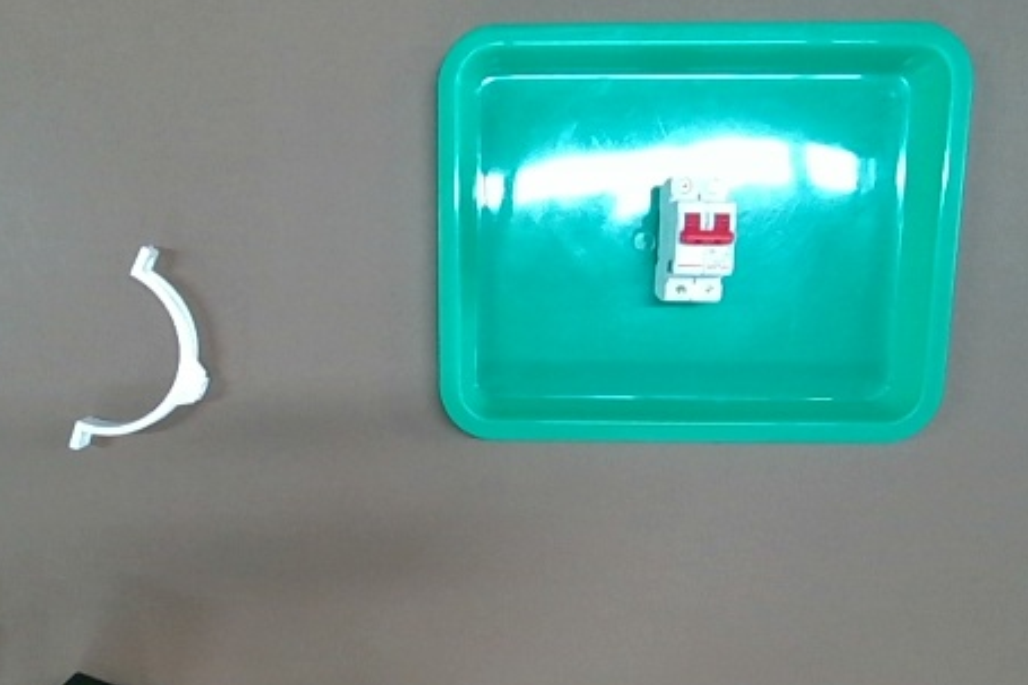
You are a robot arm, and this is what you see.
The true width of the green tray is 33.0 centimeters.
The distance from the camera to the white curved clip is 60.0 centimeters.
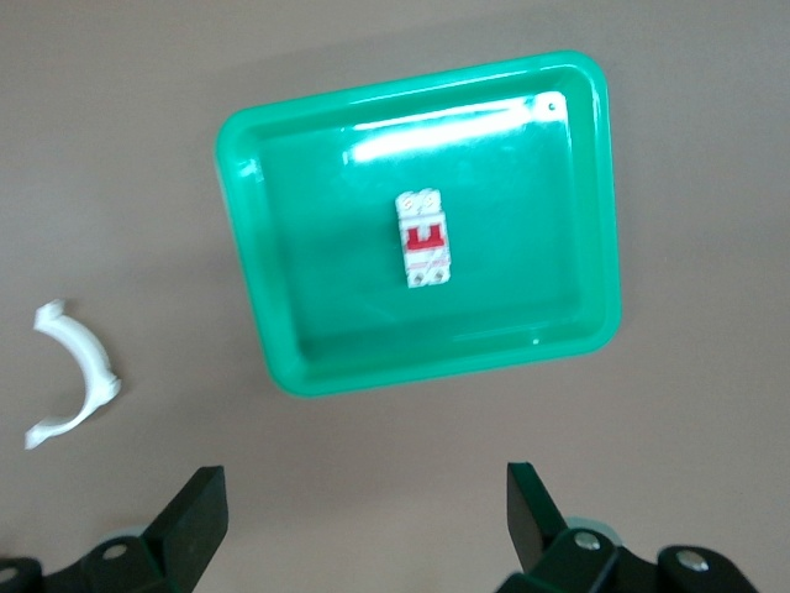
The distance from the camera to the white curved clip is 46.6 centimeters.
